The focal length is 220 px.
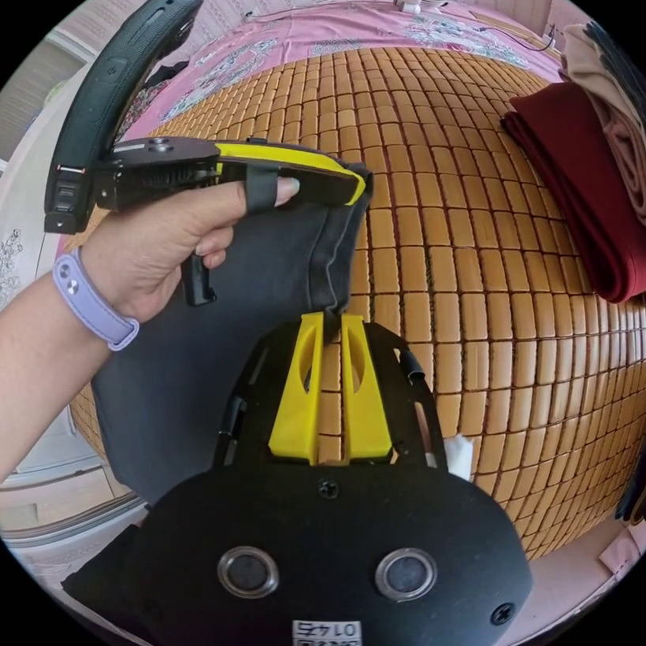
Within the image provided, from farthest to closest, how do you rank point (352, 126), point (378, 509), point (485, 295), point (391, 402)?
point (352, 126), point (485, 295), point (391, 402), point (378, 509)

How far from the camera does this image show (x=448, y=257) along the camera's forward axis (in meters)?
0.18

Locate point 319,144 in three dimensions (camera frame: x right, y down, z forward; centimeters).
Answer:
(-0.6, -22.4, 22.4)

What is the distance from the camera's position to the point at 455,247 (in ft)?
0.58

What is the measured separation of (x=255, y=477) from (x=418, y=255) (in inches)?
7.89

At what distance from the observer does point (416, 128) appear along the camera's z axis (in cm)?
19.0

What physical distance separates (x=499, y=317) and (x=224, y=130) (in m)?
0.49

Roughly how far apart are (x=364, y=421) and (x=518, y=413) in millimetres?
197

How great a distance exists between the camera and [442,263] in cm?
17.9

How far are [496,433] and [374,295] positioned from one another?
0.18 m

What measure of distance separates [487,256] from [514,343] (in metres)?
0.09

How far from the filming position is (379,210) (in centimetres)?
19.8

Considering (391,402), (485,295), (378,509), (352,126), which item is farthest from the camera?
(352,126)

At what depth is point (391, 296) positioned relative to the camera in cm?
18.8

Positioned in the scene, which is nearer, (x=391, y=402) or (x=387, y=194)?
(x=391, y=402)

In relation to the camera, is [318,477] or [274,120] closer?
[318,477]

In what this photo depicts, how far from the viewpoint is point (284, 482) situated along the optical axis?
4.7 cm

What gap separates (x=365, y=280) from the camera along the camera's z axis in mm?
196

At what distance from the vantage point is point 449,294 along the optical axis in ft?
0.57

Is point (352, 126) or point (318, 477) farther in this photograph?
point (352, 126)

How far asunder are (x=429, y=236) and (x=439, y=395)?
14.5 cm

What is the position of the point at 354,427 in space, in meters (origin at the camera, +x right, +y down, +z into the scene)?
(0.010, 0.033, 0.064)

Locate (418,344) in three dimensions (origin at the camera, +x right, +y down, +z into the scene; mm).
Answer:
(82, 19, 178)
